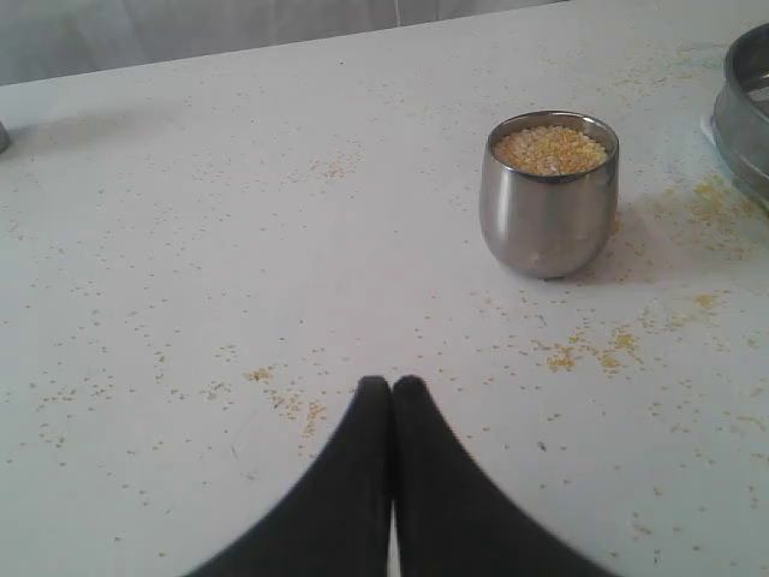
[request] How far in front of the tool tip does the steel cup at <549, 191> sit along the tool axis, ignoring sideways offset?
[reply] 18.3 centimetres
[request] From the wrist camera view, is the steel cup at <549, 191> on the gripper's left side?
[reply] no
